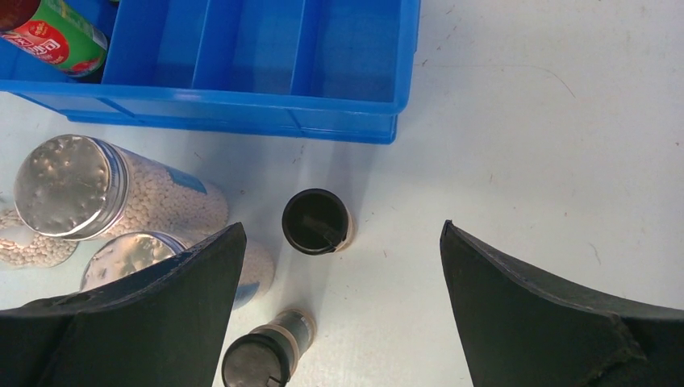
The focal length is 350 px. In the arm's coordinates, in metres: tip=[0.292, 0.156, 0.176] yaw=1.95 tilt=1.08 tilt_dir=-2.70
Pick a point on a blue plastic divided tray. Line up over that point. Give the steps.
Blue plastic divided tray: pixel (281, 68)
Going straight down, the gripper lands at: (364, 246)
Gap right in the image ≈ -0.079 m
Gap up in the image ≈ 0.174 m
Image right, in the arm's axes = (cos(yaw), sin(yaw)) = (cos(1.95), sin(1.95)) = (-0.370, 0.929)
Image up, in the arm's axes = (-sin(yaw), cos(yaw)) = (-0.929, -0.370)
Move = gap right × image right + gap up × image up = -0.079 × (-0.370, 0.929) + 0.174 × (-0.929, -0.370) = (-0.132, -0.138) m
Goal = tip + move = (0.292, 0.156) + (-0.132, -0.138) = (0.160, 0.018) m
Distance to move = √((-0.132)² + (-0.138)²) = 0.191 m
Lined up to begin with (within 0.02 m)? 0.191 ≥ 0.02, so no
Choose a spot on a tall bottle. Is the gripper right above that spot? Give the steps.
Tall bottle: pixel (43, 27)
Going straight down, the gripper lands at: (364, 246)
Gap right in the image ≈ -0.238 m
Gap up in the image ≈ 0.164 m
Image right, in the arm's axes = (cos(yaw), sin(yaw)) = (cos(1.95), sin(1.95)) = (-0.370, 0.929)
Image up, in the arm's axes = (-sin(yaw), cos(yaw)) = (-0.929, -0.370)
Move = gap right × image right + gap up × image up = -0.238 × (-0.370, 0.929) + 0.164 × (-0.929, -0.370) = (-0.064, -0.282) m
Goal = tip + move = (0.292, 0.156) + (-0.064, -0.282) = (0.228, -0.126) m
Distance to move = √((-0.064)² + (-0.282)²) = 0.289 m
Lined up (within 0.02 m)? 0.289 ≥ 0.02, so no
